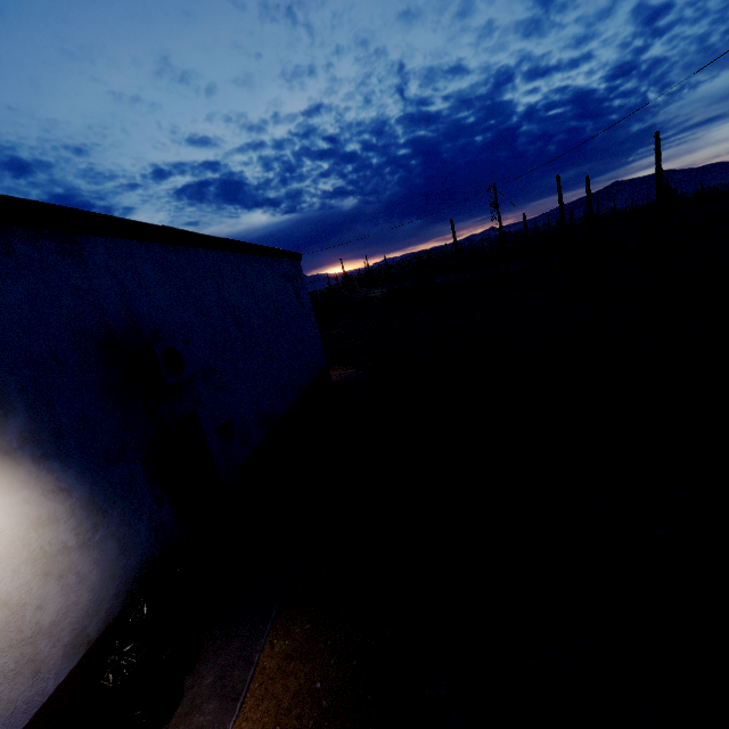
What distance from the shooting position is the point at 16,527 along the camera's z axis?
10.1ft

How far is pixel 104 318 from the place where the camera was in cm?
440

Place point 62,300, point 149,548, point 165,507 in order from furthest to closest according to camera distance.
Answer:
1. point 165,507
2. point 149,548
3. point 62,300

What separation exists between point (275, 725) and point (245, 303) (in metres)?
7.10

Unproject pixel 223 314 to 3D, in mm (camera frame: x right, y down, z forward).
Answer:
(-2792, -983, 7234)

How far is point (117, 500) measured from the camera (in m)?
4.08

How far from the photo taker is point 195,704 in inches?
138

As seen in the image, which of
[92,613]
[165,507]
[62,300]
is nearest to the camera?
[92,613]

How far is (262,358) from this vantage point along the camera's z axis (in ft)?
28.2

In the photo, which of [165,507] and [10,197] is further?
[165,507]

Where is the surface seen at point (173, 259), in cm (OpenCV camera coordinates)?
(-314, -173, 600)

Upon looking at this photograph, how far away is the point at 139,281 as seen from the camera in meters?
5.12

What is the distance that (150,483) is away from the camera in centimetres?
459

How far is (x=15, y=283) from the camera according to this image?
3480 mm

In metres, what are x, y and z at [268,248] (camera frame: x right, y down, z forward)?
(-2.71, -3.25, 10.26)

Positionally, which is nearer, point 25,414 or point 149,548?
point 25,414

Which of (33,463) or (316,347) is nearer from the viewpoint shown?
(33,463)

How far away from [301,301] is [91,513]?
31.8 ft

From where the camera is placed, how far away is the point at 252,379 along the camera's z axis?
7.87 metres

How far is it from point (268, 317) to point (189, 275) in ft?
10.4

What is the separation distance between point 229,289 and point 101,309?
11.2 ft

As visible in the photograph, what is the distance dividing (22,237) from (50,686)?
4.10 m

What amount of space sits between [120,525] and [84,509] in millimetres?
489
